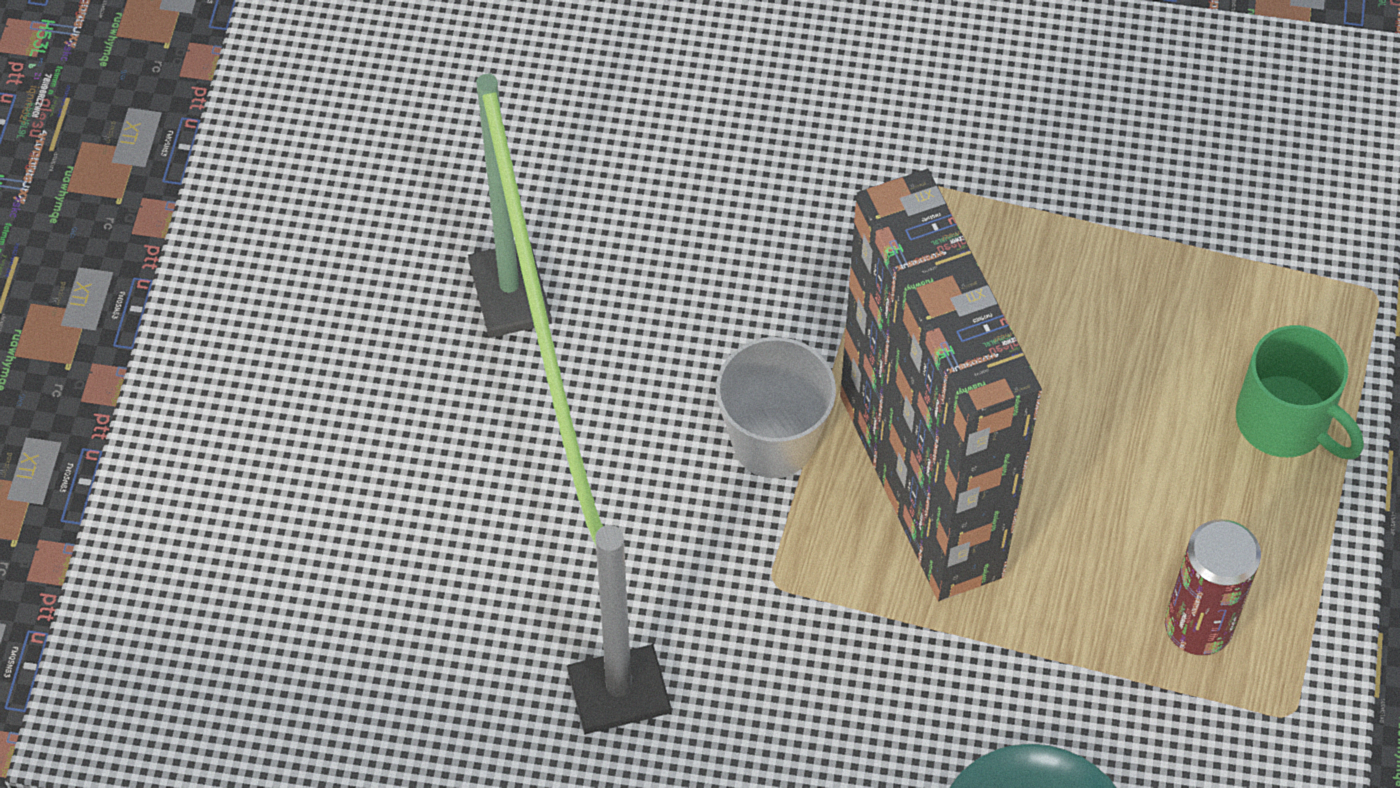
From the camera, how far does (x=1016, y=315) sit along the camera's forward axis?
2.418 metres

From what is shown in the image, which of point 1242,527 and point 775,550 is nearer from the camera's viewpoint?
point 1242,527

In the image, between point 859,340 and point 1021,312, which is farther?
point 1021,312

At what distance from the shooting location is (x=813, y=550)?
2315mm

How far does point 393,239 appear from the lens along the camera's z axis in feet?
8.053

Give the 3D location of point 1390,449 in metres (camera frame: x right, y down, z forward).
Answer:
(0.769, 0.062, 3.322)

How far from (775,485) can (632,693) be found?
21.5 centimetres

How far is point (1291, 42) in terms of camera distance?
8.367ft

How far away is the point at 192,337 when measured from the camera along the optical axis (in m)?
2.409

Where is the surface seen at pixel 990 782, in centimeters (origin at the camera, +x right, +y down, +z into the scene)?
(21.5, 28.8, 220.9)

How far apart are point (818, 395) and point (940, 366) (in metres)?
0.276

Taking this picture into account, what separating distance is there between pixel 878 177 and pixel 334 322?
1.530ft

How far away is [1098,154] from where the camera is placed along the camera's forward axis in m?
2.495

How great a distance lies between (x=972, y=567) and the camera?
2.261 metres

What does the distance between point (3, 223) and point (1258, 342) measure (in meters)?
1.706

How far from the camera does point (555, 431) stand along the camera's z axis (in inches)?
93.18

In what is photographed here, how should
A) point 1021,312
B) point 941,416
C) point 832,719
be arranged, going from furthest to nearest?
point 1021,312 > point 832,719 > point 941,416
